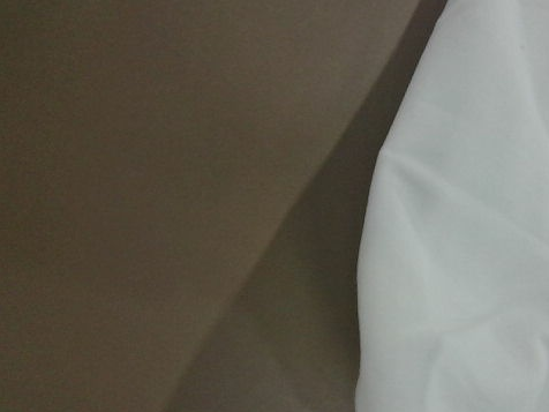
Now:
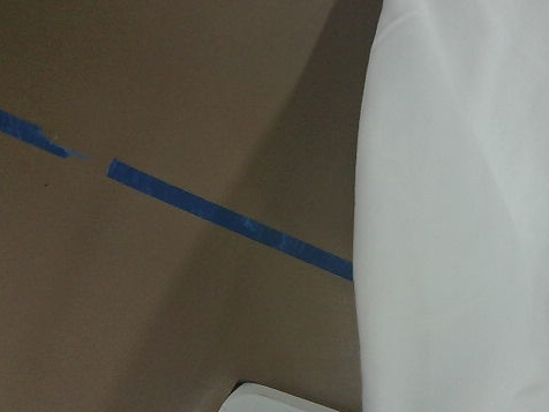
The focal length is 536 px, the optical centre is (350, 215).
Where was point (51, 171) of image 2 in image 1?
out of view
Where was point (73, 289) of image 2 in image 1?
out of view
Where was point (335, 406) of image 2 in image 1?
out of view
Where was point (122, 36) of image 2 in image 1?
out of view
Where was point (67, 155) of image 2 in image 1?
out of view
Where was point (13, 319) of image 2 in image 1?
out of view
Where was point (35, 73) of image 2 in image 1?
out of view
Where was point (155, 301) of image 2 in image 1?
out of view
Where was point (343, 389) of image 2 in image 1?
out of view
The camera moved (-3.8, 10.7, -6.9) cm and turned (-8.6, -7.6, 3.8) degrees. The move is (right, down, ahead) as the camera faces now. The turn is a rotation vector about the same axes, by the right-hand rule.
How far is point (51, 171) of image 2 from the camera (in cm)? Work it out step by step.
Match in image 1: out of view, so can't triangulate
Estimated depth ≈ 27.5 cm
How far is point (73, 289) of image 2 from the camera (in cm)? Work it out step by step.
Match in image 1: out of view, so can't triangulate
Estimated depth ≈ 28.8 cm
